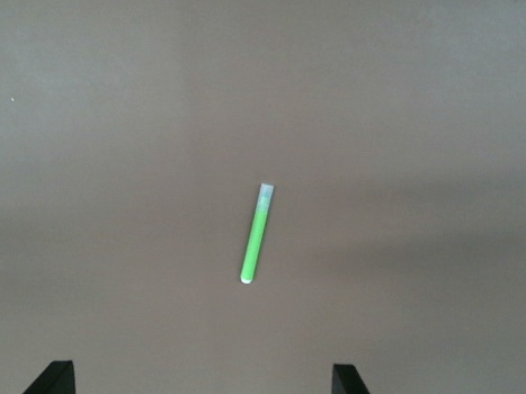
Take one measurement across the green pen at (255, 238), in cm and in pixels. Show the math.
Actual size ≈ 13.4 cm
Edges: (245, 283), (268, 183)
Size in pixels = √((268 − 245)² + (283 − 183)²) = 103 px
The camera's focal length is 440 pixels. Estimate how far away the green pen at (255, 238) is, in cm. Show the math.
Depth = focal length × actual size ÷ size in pixels = 440 × 13.4 ÷ 103 = 57.2 cm
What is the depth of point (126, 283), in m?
0.585
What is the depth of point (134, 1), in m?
0.505
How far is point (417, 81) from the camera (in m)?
0.516
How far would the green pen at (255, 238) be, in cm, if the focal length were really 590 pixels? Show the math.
Depth = focal length × actual size ÷ size in pixels = 590 × 13.4 ÷ 103 = 76.8 cm
